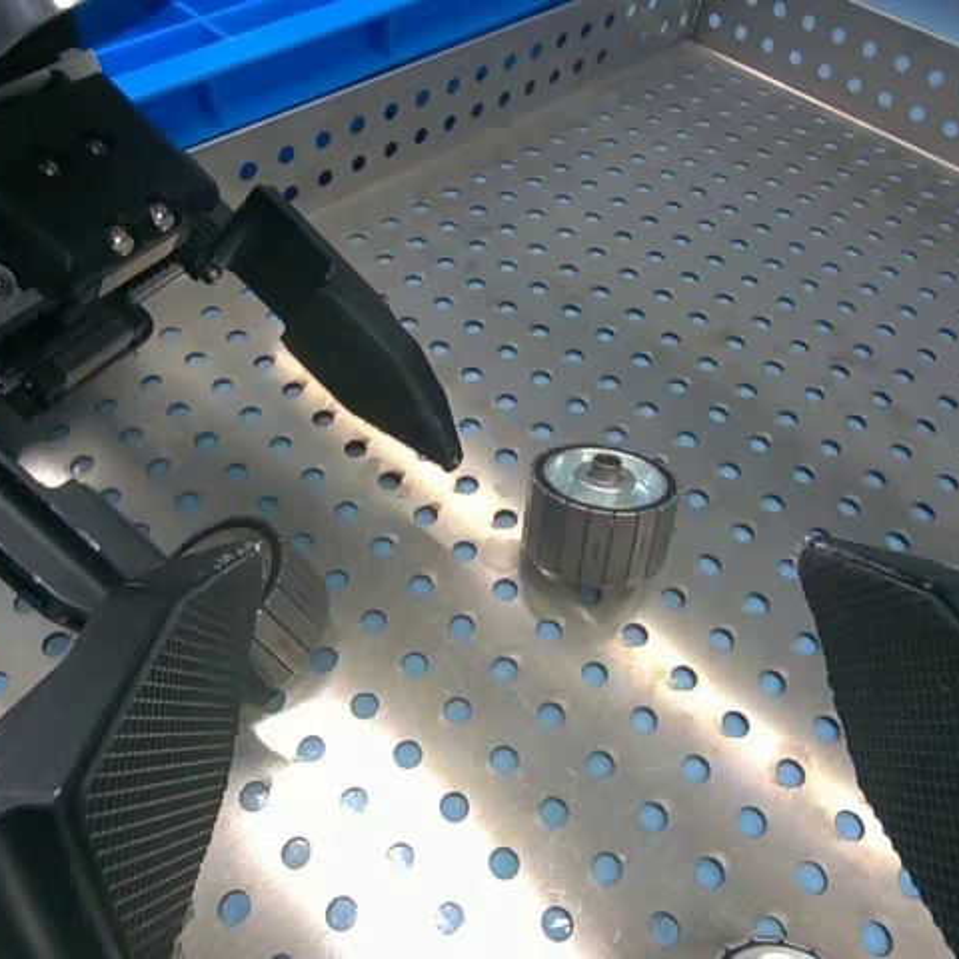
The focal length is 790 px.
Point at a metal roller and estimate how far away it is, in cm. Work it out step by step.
Pixel: (602, 500)
Edge pixels: (526, 508), (672, 526)
Size in the image = sqrt((672 - 526)^2 + (526 - 508)^2) = 147 px
Actual size ≈ 3.6 cm
Depth = focal length * actual size / size in the image = 790 * 3.6 / 147 = 19.3 cm
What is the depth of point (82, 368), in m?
0.155
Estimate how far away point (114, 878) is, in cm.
6.2
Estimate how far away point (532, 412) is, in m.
0.252
